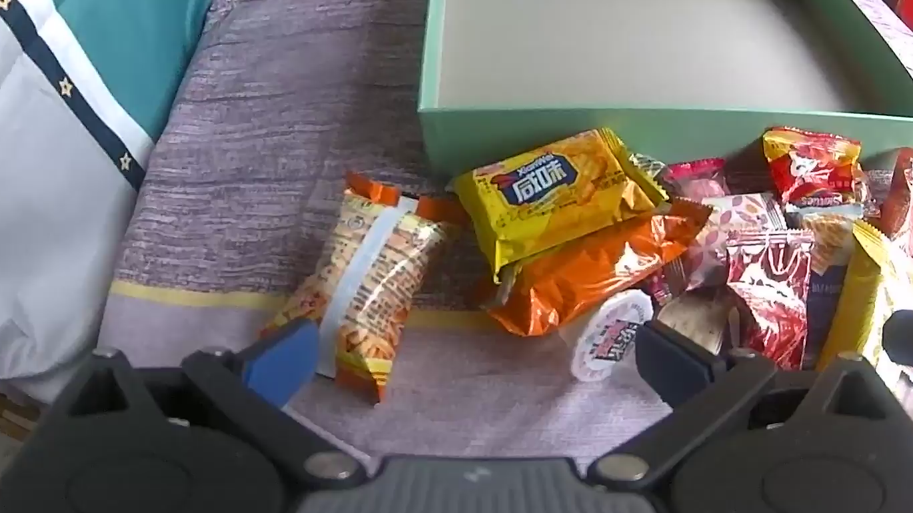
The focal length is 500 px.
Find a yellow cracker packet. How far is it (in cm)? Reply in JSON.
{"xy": [564, 195], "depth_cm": 22.0}
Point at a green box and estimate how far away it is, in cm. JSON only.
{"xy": [684, 132], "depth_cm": 26.0}
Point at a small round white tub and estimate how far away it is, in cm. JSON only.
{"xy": [610, 338], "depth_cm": 21.0}
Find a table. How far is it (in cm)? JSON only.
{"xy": [310, 108], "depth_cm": 34.0}
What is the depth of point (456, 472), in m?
0.06
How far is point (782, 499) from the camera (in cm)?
4.6
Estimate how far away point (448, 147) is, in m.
0.27
